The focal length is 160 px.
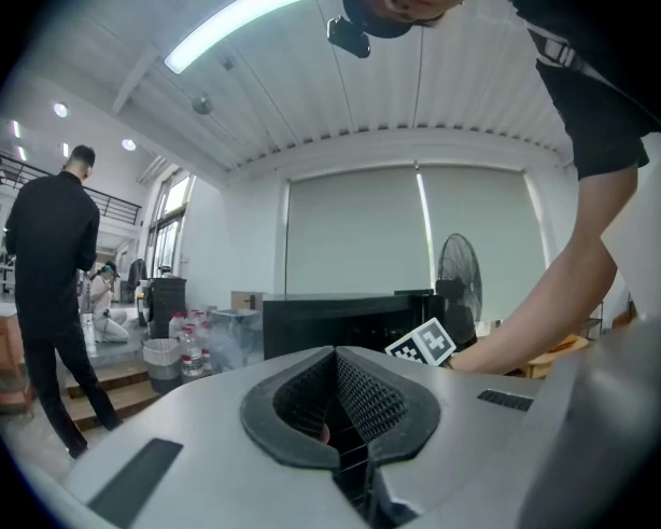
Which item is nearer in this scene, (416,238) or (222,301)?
(416,238)

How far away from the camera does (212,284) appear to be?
7.097 feet

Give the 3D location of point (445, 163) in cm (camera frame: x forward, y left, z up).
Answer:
(163.3, -146.4, 130.0)

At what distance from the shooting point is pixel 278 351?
0.233 metres

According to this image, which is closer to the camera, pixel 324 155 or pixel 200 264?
pixel 324 155

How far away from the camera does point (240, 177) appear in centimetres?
220.4

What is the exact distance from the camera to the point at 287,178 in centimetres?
216.2

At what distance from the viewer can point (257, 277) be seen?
193.7cm

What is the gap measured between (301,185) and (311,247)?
3.060 feet

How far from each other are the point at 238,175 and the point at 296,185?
3.324ft

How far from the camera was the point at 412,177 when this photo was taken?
177.5 centimetres

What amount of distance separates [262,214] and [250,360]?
1.740m

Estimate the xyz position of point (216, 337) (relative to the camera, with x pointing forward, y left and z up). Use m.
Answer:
(1.335, 1.125, -0.725)

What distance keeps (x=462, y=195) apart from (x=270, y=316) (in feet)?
7.749

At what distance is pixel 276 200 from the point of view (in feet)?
6.584

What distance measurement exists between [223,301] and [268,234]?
3.892ft

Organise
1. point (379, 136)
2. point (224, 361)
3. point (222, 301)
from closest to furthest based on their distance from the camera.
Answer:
point (224, 361), point (379, 136), point (222, 301)

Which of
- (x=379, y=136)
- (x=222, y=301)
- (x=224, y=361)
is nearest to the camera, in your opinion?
(x=224, y=361)

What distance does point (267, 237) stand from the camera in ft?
6.468

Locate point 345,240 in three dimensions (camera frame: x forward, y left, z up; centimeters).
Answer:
(192.1, -17.4, 28.4)

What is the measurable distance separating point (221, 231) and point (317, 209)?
155.2 cm

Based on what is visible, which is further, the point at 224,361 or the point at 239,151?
the point at 239,151

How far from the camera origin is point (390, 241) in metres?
1.779
